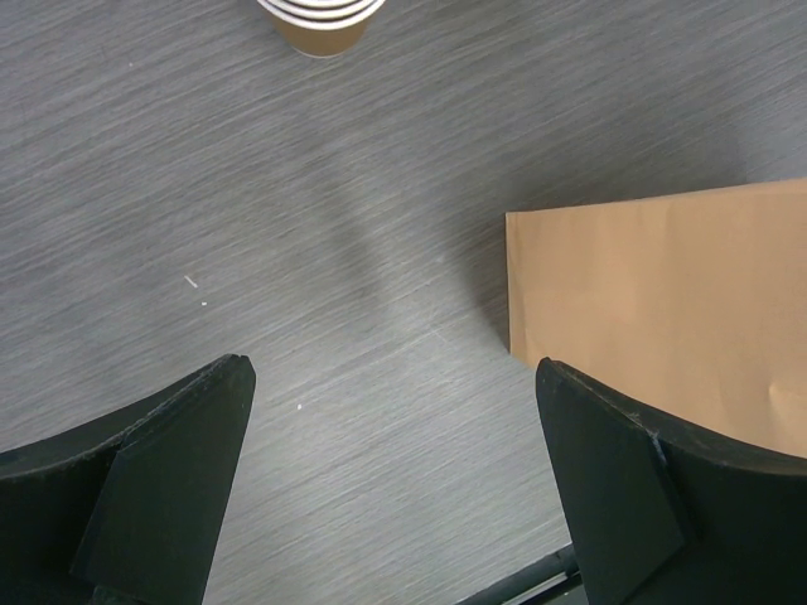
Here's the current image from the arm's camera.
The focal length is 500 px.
end effector approach offset of the paper bag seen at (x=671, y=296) (cm) = 4.3
side offset from the gripper to the paper bag (cm; count left as positive) = -10.8
